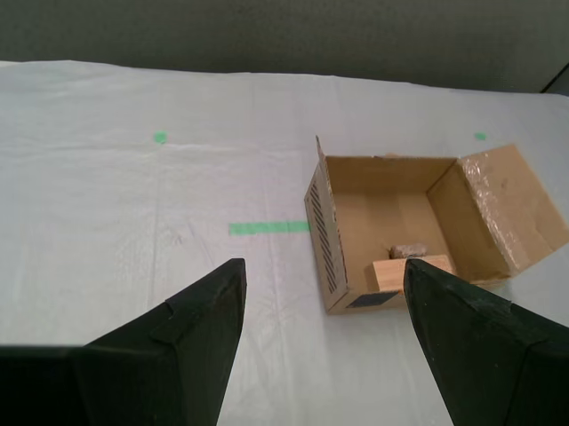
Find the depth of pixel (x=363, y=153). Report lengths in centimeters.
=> 64.1
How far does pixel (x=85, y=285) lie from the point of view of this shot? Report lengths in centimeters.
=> 44.5
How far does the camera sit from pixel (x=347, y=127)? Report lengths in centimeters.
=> 68.1
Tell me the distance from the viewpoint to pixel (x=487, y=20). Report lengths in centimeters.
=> 87.3
